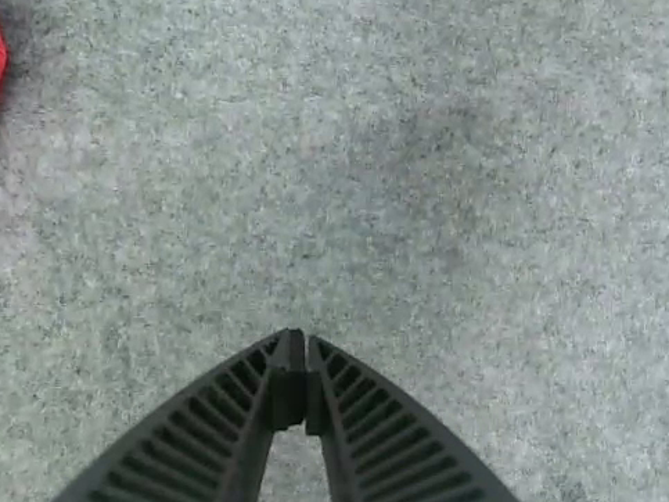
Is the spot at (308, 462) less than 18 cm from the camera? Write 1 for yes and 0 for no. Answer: 0
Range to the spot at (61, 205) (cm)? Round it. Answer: Roughly 27 cm
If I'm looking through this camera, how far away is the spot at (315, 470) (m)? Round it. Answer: Roughly 0.28 m
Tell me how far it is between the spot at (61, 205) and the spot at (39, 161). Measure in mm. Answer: Roughly 21 mm
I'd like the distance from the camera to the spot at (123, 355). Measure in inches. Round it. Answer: Roughly 11 in
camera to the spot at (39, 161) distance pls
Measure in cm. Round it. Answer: Roughly 27 cm
